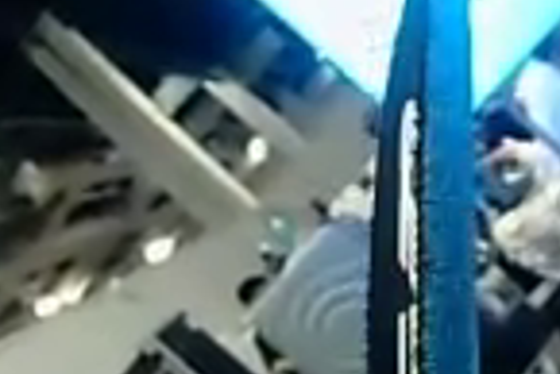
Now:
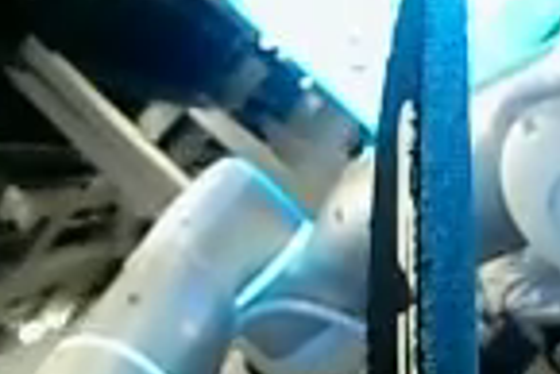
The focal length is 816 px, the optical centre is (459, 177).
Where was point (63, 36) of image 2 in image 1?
[78, 12]
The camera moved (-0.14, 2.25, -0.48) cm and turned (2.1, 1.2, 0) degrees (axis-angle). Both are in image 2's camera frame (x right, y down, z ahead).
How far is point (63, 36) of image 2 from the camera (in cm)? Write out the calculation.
Same point in image 1: (78, 12)
Lens distortion: too large to triangulate
Depth ≈ 624.3 cm
